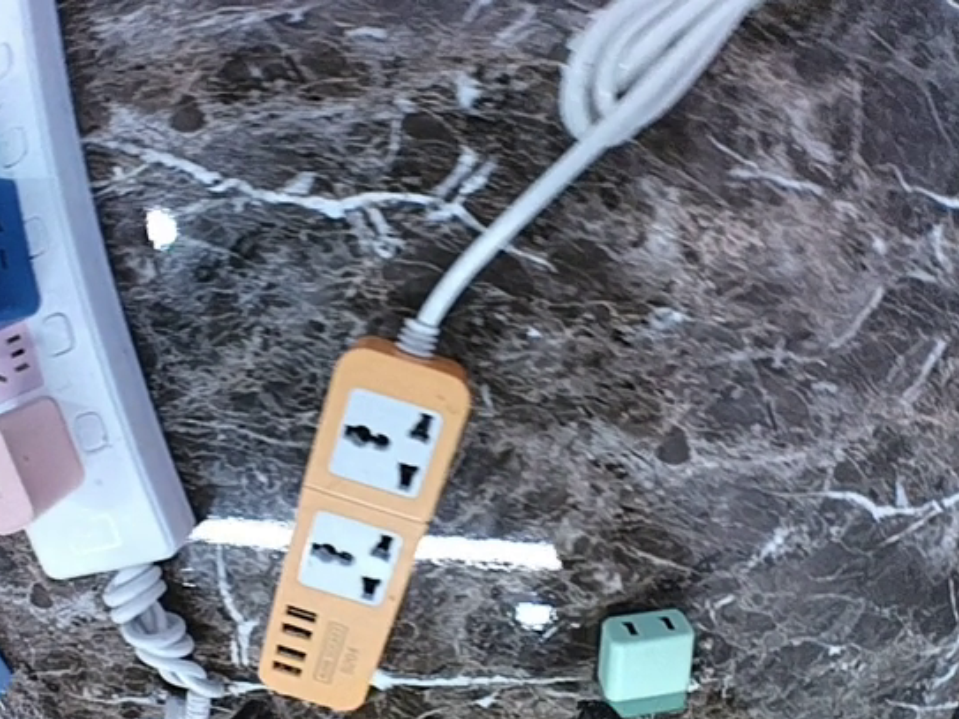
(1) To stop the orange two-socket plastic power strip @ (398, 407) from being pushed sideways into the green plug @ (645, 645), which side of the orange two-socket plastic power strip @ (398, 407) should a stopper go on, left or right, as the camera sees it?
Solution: right
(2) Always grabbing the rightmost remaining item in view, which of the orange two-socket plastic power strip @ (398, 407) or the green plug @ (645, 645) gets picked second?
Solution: the orange two-socket plastic power strip
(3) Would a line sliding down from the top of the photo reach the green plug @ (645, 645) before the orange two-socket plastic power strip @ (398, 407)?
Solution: no
